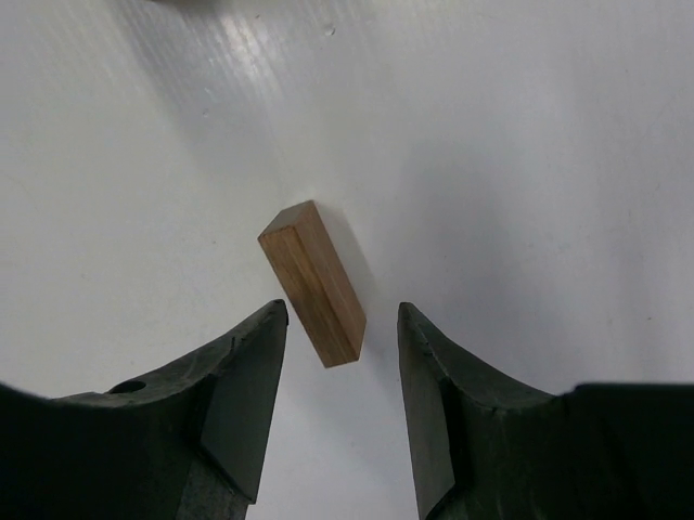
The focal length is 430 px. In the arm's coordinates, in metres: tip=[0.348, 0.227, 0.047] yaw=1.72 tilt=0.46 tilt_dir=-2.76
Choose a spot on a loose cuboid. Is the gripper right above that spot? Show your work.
Loose cuboid: at (313, 283)
Spot straight below the gripper: (344, 298)
Gap right in the image: about -0.009 m
Gap up in the image: about 0.009 m
Image right, in the arm's axes = (cos(yaw), sin(yaw)) = (cos(1.72), sin(1.72)) = (-0.149, 0.989)
Image up, in the arm's axes = (-sin(yaw), cos(yaw)) = (-0.989, -0.149)
Move = gap right * image right + gap up * image up = -0.009 * (-0.149, 0.989) + 0.009 * (-0.989, -0.149) = (-0.008, -0.010) m
Goal = tip + move = (0.348, 0.227) + (-0.008, -0.010) = (0.340, 0.217) m
Distance to move = sqrt((-0.008)^2 + (-0.010)^2) = 0.013 m
Lined up (within 0.02 m)? 0.013 < 0.02, so yes
